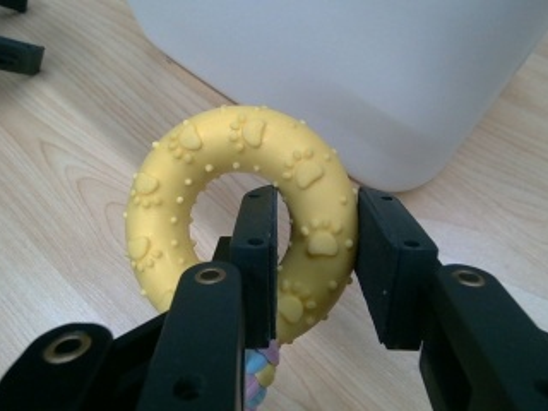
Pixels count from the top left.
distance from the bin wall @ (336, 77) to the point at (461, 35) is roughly 2 in
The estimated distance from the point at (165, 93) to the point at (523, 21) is 9 in.
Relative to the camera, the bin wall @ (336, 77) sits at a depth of 7 in.
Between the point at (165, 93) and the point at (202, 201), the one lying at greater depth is the point at (165, 93).
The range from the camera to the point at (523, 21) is 4 in.
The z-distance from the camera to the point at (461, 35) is 5 in.
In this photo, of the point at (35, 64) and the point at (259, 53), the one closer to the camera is the point at (259, 53).
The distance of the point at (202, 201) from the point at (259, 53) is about 4 in.
